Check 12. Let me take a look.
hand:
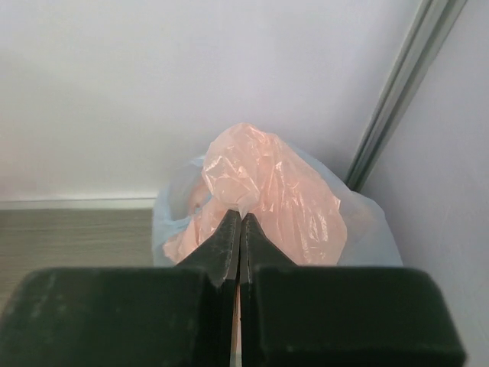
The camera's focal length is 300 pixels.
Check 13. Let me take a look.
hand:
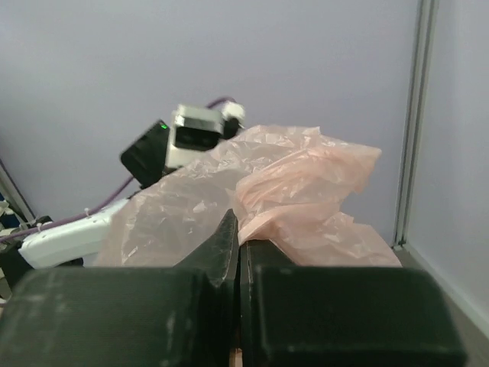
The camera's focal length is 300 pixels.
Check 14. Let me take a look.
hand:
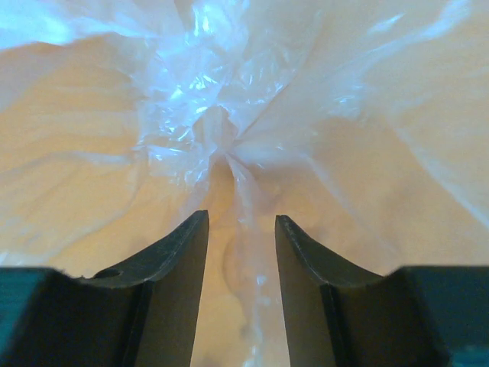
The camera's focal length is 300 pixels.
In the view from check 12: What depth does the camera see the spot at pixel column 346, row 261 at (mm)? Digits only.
364
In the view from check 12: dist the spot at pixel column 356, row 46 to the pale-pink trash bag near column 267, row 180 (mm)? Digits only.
318
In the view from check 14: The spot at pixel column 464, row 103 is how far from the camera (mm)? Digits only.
192
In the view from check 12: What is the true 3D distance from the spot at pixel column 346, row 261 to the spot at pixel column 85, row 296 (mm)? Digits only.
369
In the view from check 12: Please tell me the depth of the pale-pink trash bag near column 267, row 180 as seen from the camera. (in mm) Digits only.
157
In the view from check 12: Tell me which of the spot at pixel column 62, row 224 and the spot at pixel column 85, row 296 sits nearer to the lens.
spot at pixel column 85, row 296
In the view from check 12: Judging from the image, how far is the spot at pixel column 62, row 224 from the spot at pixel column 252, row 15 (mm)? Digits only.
604
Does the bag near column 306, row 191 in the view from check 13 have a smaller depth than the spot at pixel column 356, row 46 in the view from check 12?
Yes
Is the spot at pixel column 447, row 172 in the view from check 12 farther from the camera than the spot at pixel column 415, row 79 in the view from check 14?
Yes
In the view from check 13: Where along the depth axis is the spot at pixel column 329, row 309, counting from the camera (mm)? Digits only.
32
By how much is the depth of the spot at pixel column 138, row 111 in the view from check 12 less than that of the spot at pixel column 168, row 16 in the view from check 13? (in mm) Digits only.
134
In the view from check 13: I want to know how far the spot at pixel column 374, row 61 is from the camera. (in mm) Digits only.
700
